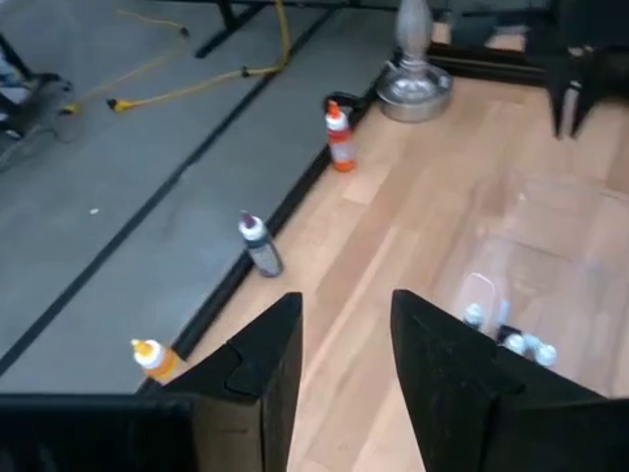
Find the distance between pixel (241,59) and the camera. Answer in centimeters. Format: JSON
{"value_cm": 289.5}
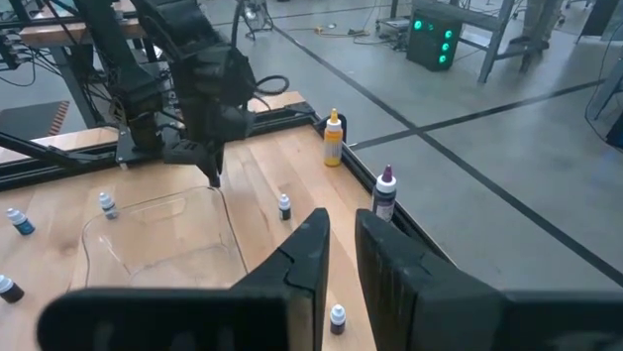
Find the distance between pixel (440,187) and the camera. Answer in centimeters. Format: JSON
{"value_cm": 186.6}
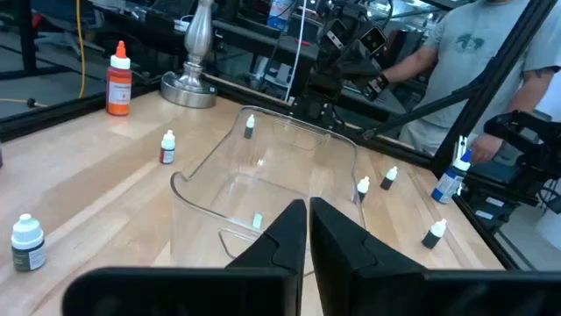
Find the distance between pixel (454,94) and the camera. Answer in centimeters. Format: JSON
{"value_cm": 67.3}
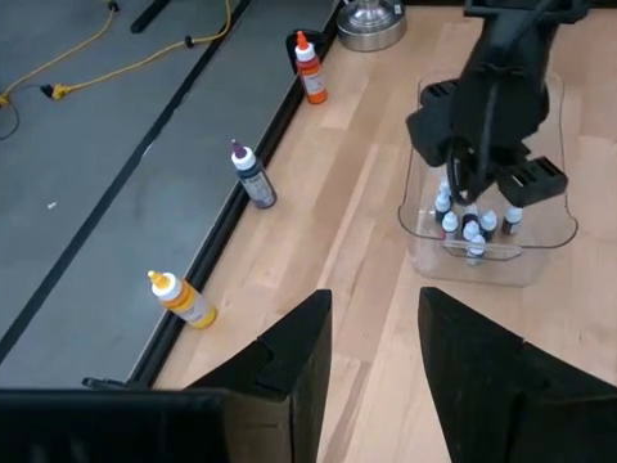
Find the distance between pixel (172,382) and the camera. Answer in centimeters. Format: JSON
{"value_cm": 49.4}
